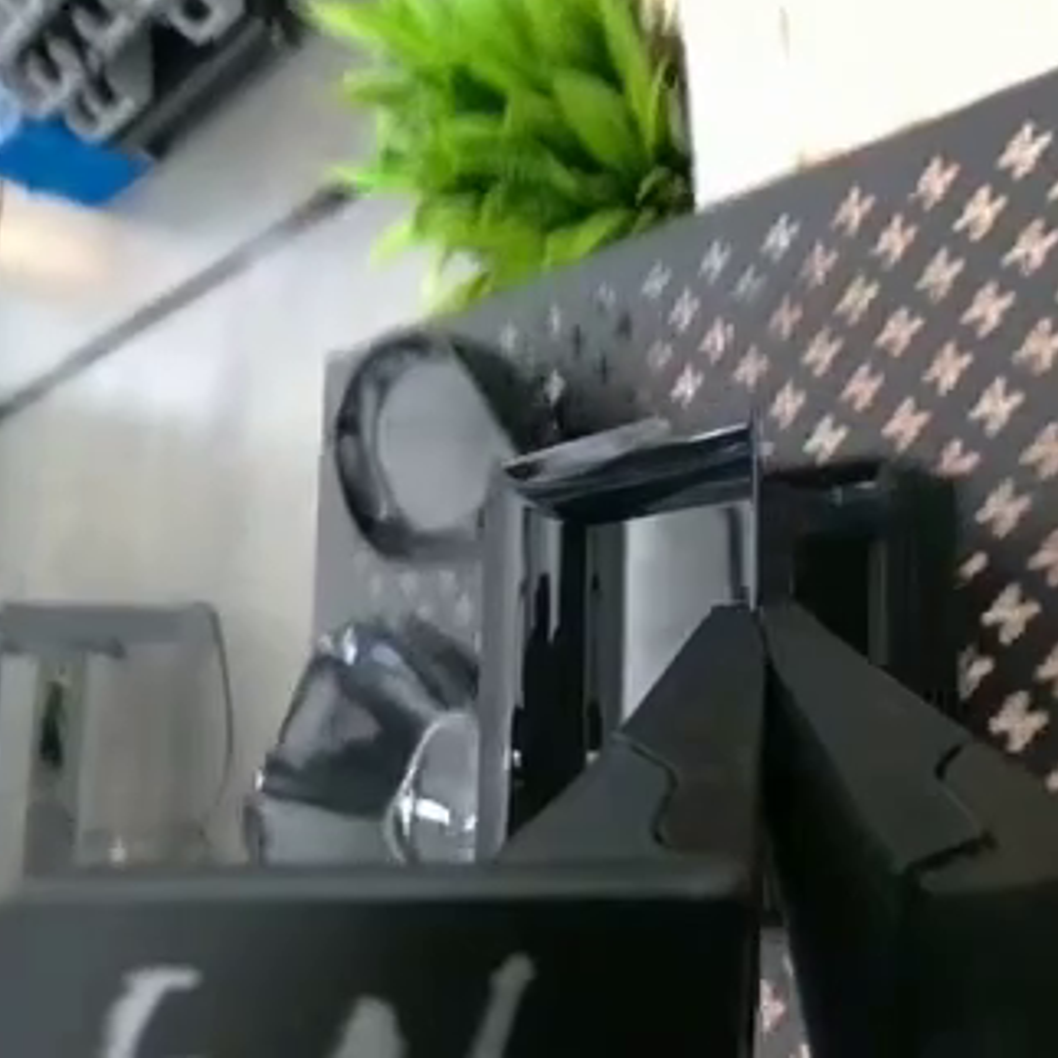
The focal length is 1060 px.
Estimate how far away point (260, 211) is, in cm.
269.6
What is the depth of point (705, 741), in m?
0.07
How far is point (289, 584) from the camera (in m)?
2.33
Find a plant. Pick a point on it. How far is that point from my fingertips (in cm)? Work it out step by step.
Where the fingertips would meet: pixel (764, 665), depth ~ 11.0 cm
Plant: pixel (515, 86), depth ~ 28.1 cm
Forward = object depth - fingertip depth = 28.1 - 11.0 = 17.1 cm
Right of the fingertips ~ -5.0 cm
Down from the fingertips ~ -12.4 cm
Total distance = sqrt(forward**2 + right**2 + down**2) = sqrt(17.1**2 + (-5.0)**2 + (-12.4)**2) = 21.7 cm
